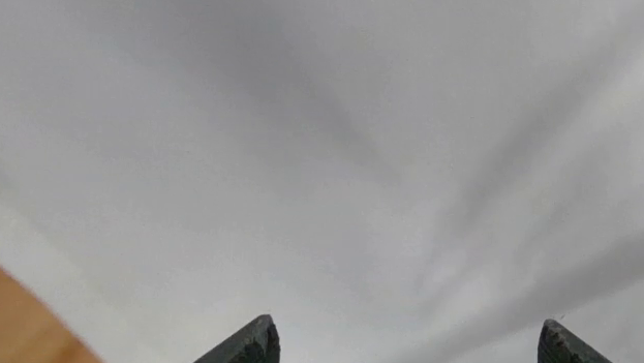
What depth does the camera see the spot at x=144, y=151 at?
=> 22.3 cm
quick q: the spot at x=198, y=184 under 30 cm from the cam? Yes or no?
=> yes
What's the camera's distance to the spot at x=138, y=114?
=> 21.7 cm
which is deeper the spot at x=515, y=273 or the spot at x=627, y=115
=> the spot at x=515, y=273
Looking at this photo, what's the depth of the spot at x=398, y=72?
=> 20.2 cm
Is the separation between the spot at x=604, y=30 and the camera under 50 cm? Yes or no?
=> yes
